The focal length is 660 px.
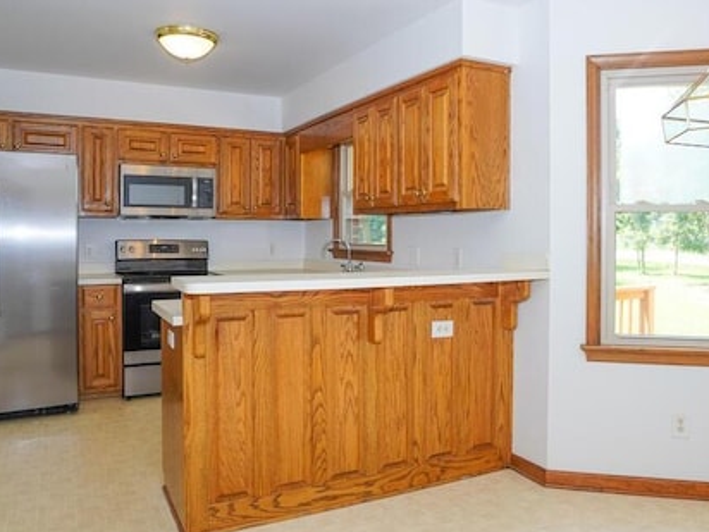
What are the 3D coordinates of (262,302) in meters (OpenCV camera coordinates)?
(-0.39, 0.15, 2.92)

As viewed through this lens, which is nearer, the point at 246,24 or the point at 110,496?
the point at 110,496

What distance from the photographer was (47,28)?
13.4 ft

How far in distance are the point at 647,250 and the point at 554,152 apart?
2.23 ft

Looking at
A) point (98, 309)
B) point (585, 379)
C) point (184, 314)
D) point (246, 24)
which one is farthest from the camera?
point (98, 309)

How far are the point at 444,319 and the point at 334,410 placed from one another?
2.38 ft

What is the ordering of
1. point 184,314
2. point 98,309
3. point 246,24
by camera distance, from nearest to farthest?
point 184,314, point 246,24, point 98,309

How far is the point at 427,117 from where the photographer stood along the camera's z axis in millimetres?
3645

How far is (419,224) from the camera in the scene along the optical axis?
14.4ft

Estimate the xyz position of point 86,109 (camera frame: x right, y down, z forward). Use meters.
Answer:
(-2.13, -1.26, 5.40)

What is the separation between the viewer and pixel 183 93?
5.70m

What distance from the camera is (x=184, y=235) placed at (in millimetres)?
5992

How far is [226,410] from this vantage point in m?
2.89

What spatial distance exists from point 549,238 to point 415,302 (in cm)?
77

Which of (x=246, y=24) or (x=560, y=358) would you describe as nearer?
(x=560, y=358)

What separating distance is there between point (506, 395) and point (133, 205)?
340 centimetres

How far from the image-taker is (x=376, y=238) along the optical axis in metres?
5.14

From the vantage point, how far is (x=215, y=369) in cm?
286

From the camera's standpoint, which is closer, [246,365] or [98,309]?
[246,365]

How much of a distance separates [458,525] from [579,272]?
1.34m

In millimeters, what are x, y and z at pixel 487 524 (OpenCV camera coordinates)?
(588, 1127, 2901)

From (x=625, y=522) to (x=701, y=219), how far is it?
1.47 meters

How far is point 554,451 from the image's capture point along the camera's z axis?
331cm
